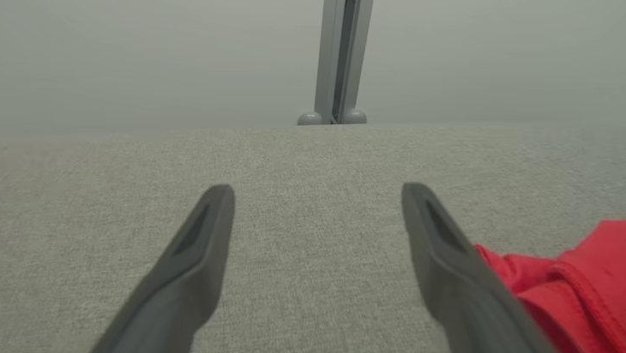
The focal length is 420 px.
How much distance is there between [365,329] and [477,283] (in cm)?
13.1

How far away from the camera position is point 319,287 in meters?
0.213

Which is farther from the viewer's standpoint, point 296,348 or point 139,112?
point 139,112

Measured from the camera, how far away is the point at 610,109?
772mm

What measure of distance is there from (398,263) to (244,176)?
4.91 inches

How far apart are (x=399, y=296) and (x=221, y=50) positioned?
497 mm

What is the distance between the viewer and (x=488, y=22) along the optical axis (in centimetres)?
64.8

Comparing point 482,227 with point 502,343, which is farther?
point 482,227

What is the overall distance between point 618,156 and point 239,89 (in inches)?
19.42

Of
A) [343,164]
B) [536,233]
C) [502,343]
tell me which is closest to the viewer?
[502,343]

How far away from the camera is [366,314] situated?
201 mm

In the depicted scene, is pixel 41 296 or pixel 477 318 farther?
pixel 41 296

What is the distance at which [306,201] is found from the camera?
0.895ft

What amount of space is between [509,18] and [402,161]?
468 mm

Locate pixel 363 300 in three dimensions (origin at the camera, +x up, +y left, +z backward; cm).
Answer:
(-6.1, -2.5, -20.7)

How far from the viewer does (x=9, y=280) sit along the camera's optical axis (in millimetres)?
205

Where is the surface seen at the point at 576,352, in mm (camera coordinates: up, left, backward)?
(-62, -93, -143)

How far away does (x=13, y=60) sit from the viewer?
566mm

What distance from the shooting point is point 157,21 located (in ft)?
1.866

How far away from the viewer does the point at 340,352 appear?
0.605 feet

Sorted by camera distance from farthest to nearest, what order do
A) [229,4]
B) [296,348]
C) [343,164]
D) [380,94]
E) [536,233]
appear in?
[380,94] → [229,4] → [343,164] → [536,233] → [296,348]

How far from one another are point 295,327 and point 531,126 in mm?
344

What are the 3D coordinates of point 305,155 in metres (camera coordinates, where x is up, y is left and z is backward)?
(0.017, 0.005, -0.329)
